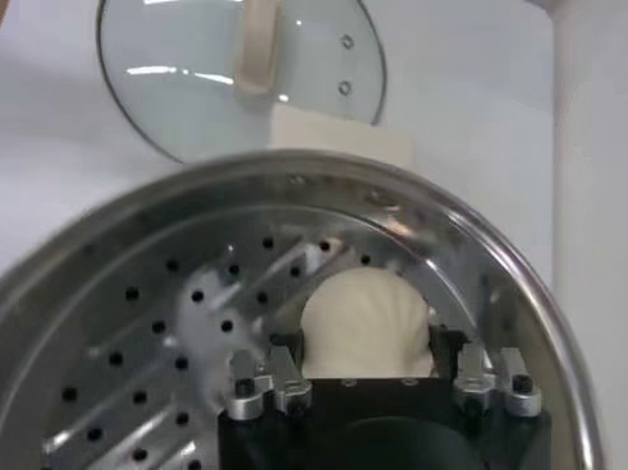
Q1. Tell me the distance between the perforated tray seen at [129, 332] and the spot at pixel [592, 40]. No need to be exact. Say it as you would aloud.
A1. five hundred ninety-seven millimetres

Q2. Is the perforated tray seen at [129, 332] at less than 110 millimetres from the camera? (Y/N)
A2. N

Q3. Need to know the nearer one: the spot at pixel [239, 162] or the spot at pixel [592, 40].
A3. the spot at pixel [239, 162]

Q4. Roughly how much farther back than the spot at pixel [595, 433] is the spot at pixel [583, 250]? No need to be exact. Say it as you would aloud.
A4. two hundred fifty-one millimetres

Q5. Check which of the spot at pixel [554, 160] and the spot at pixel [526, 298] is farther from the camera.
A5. the spot at pixel [554, 160]

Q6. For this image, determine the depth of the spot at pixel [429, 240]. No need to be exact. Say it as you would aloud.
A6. two hundred forty-one millimetres

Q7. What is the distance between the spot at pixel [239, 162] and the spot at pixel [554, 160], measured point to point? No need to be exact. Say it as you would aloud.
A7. four hundred forty-four millimetres

